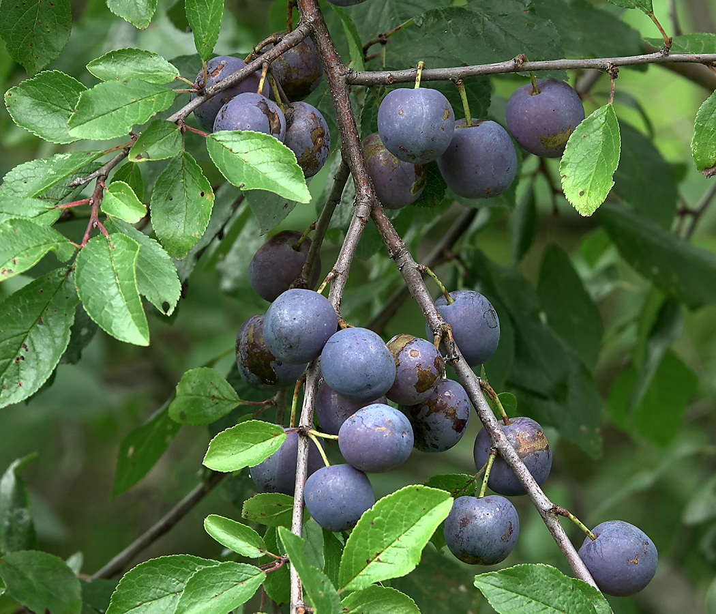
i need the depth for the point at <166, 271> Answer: 30.7cm
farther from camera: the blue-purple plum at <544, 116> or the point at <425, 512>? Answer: the blue-purple plum at <544, 116>
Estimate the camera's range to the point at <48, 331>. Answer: 31.4cm
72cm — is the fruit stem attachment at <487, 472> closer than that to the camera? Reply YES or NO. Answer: YES
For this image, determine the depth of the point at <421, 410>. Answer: 31.6cm
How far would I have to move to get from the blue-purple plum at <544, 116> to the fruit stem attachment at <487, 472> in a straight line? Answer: 10.7cm
